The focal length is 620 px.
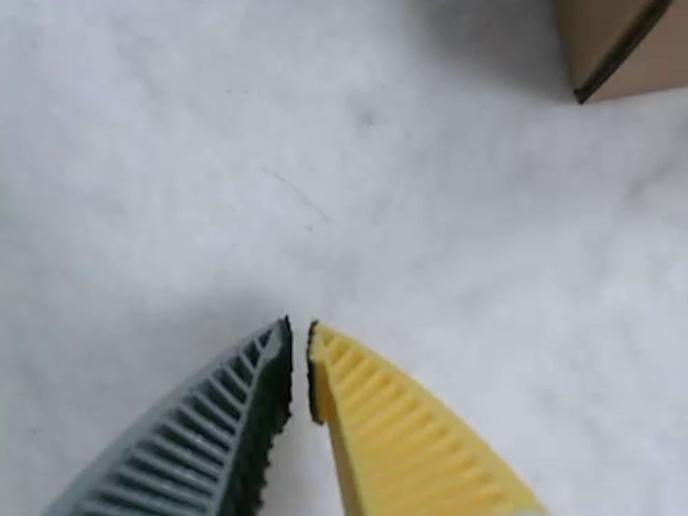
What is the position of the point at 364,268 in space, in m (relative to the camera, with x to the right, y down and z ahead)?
(0.006, 0.003, 0.172)

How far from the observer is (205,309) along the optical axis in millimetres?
177

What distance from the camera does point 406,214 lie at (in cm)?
17.2

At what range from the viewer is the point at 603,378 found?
160mm

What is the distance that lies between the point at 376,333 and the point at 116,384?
7.5 centimetres

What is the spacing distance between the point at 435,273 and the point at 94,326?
0.099 meters

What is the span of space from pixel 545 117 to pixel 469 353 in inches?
2.65

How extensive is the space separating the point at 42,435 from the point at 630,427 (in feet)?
0.522

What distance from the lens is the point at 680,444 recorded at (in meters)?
0.156

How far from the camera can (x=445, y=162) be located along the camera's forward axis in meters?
0.172

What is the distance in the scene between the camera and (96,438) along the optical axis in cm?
17.7

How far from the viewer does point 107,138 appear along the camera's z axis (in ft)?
0.614

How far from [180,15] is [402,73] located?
0.233ft

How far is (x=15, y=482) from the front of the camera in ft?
0.588

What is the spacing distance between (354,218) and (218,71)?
6.1cm

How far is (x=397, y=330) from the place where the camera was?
0.168 metres

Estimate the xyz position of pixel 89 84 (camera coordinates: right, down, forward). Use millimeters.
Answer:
(-78, -53, 190)

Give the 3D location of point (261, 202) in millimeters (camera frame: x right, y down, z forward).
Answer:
(-24, -16, 178)
